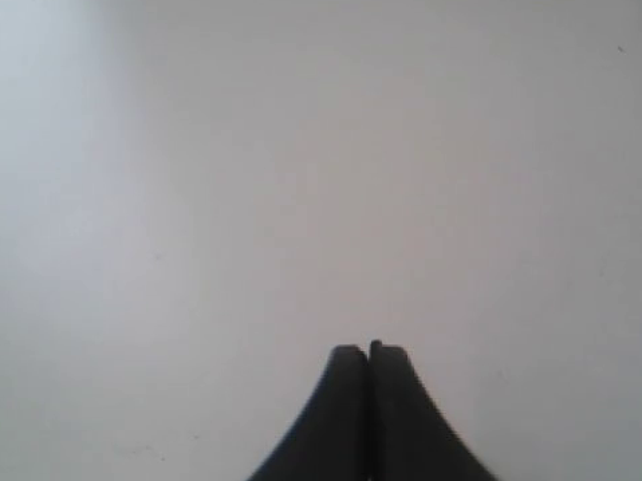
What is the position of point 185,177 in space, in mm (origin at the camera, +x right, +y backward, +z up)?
(-64, -316, 30)

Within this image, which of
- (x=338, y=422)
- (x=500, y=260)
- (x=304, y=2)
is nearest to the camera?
(x=338, y=422)

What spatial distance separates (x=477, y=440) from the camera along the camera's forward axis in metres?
0.223

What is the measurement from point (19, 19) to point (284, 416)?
320 millimetres

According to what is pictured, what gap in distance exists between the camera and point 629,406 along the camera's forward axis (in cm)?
22.9

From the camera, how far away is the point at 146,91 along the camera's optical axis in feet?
1.190

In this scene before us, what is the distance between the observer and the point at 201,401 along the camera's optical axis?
0.781ft

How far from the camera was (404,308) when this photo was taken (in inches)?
10.24

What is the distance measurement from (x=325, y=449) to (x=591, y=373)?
0.605 ft

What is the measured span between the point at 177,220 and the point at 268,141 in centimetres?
6.5

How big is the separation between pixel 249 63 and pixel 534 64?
161mm

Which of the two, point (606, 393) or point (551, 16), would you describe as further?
point (551, 16)

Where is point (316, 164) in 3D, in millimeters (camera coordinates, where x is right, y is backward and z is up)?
(-2, -318, 37)

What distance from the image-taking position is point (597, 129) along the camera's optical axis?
0.325 m

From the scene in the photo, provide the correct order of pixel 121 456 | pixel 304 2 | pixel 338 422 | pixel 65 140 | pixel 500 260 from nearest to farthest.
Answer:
pixel 338 422, pixel 121 456, pixel 500 260, pixel 65 140, pixel 304 2

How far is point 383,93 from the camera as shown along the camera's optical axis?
13.95 inches

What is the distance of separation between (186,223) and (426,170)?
0.374 feet

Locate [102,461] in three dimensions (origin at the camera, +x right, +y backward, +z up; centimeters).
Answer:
(-7.1, -22.6, -7.3)

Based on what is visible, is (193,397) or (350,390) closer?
(350,390)

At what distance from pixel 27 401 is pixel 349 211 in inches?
5.71

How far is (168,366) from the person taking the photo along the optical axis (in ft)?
0.815

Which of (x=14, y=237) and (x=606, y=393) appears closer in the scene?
(x=606, y=393)

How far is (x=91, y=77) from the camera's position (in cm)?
37.3
